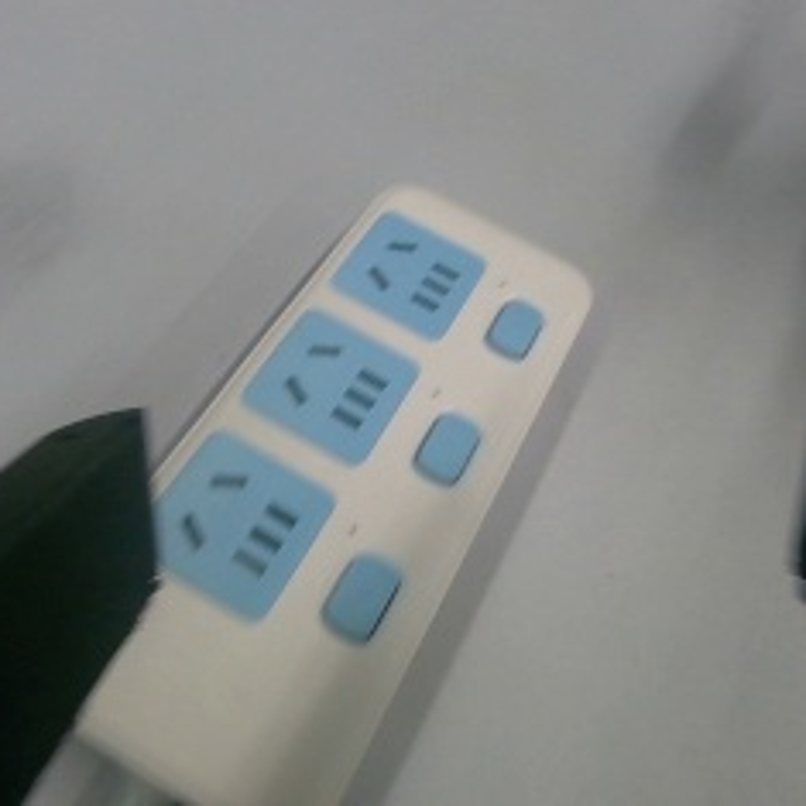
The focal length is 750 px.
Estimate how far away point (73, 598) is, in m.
0.075
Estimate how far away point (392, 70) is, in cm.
29.2
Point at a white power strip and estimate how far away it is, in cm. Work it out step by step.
Position in the image: (334, 471)
Edge pixels: (187, 435), (453, 571)
Apparent size = sqrt((453 - 187)^2 + (571 - 435)^2) = 299 px
Actual size ≈ 7.0 cm
Distance from the camera = focal length * actual size / apparent size = 750 * 7.0 / 299 = 17.6 cm
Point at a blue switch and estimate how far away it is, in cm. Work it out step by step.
Position in the image: (368, 581)
Edge pixels: (342, 632), (383, 560)
Apparent size = sqrt((383 - 342)^2 + (632 - 560)^2) = 83 px
Actual size ≈ 1.8 cm
Distance from the camera = focal length * actual size / apparent size = 750 * 1.8 / 83 = 16.3 cm
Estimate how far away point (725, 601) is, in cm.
20.7
